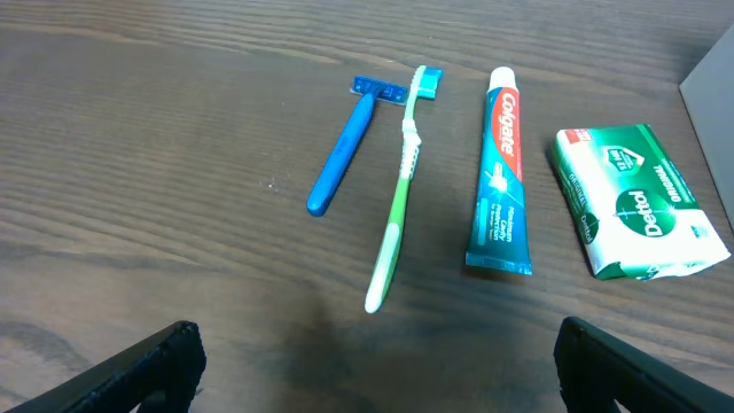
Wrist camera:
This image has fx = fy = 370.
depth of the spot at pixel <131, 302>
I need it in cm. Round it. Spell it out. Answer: twenty centimetres
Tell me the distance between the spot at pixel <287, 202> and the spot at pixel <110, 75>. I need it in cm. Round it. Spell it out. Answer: twenty centimetres
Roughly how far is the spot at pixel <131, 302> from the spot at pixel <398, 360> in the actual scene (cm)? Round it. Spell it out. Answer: fifteen centimetres
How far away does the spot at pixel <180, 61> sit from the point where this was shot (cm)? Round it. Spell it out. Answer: thirty centimetres
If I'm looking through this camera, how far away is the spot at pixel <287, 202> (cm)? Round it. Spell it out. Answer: twenty-three centimetres
